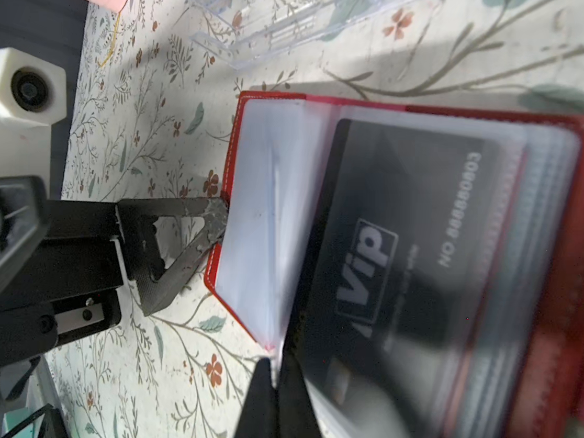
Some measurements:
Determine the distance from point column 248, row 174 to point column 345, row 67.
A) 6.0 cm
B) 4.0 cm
A)

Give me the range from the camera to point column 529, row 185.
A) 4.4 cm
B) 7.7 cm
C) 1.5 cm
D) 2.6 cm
B)

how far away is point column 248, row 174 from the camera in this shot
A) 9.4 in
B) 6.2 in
B)

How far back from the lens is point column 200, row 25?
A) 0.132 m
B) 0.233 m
B)

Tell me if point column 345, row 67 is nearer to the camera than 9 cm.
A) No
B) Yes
A)

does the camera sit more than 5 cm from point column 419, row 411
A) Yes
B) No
A)

